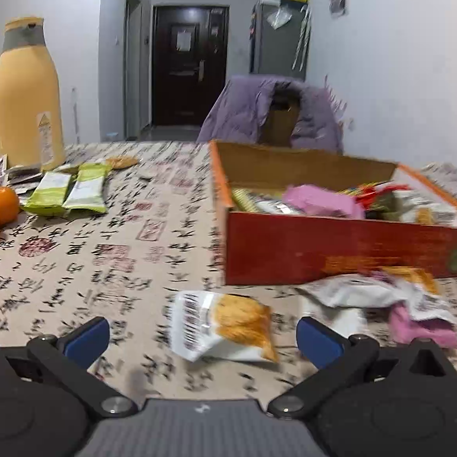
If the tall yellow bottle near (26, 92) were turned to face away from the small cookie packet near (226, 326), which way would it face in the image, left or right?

left

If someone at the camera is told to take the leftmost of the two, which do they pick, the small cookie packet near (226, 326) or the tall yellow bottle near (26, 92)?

the tall yellow bottle

